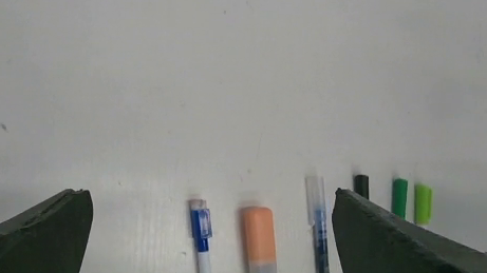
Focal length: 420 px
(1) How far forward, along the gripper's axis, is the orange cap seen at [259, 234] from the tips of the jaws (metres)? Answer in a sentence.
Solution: Along where the gripper points, the separation between its tips and the orange cap seen at [259, 234] is 0.080 m.
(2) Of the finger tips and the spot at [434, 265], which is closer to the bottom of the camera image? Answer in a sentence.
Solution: The spot at [434, 265] is nearer the bottom of the camera image than the finger tips.
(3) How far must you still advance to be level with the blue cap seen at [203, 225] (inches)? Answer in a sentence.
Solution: The blue cap seen at [203, 225] lies ahead of the gripper tips, along the gripper axis, by 3.2 in.
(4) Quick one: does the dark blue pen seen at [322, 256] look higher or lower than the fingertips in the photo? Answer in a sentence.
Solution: The dark blue pen seen at [322, 256] is lower in the photo.
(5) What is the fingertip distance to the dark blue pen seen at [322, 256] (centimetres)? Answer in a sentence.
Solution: The dark blue pen seen at [322, 256] lies roughly 25.1 cm from the fingertips.
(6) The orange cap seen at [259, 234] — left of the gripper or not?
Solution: no
